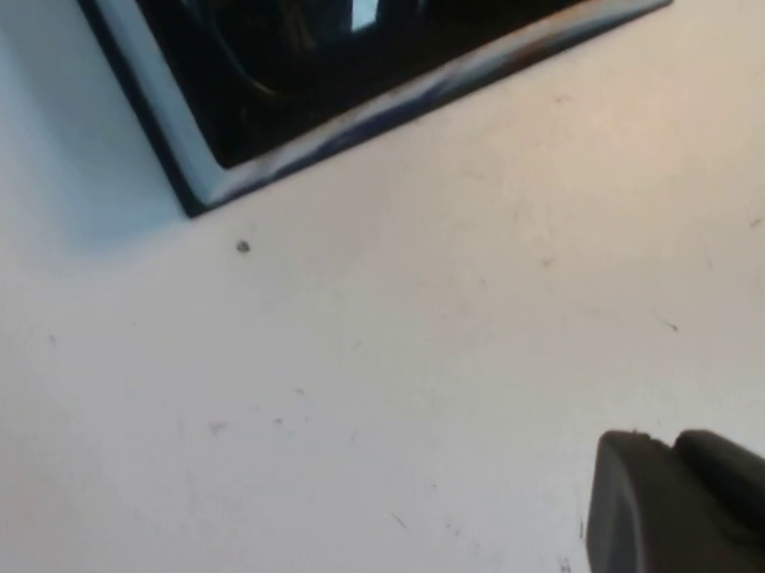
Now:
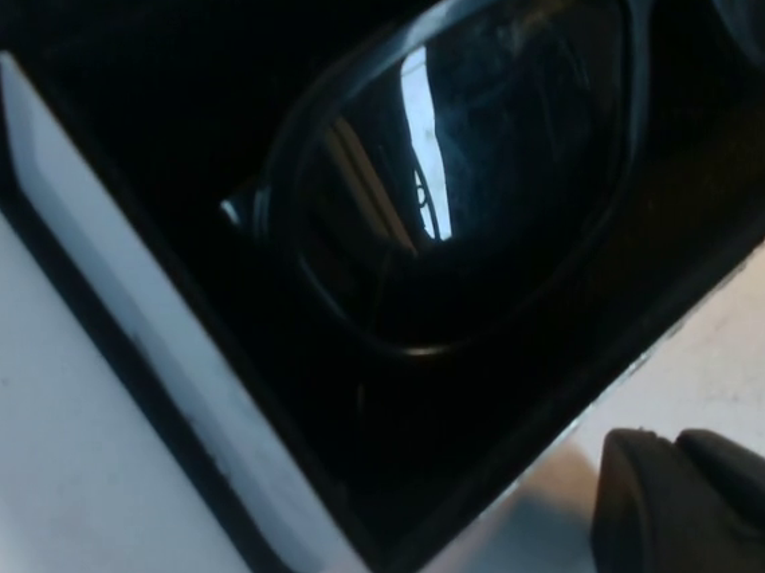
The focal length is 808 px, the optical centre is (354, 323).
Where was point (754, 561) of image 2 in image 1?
on the gripper
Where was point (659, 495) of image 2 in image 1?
on the gripper
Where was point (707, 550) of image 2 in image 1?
on the gripper
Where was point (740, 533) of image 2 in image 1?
on the gripper
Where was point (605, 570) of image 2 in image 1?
on the gripper
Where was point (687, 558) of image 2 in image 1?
on the gripper
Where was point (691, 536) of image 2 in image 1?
on the gripper
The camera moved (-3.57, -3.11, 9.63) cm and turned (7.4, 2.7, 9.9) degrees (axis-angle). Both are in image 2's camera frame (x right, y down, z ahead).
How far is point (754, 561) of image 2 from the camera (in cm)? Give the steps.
Match in image 1: it moves with the camera, so can't triangulate
Depth ≈ 7.8 cm
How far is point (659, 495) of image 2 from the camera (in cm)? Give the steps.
Match in image 1: it moves with the camera, so can't triangulate
Depth ≈ 9.1 cm
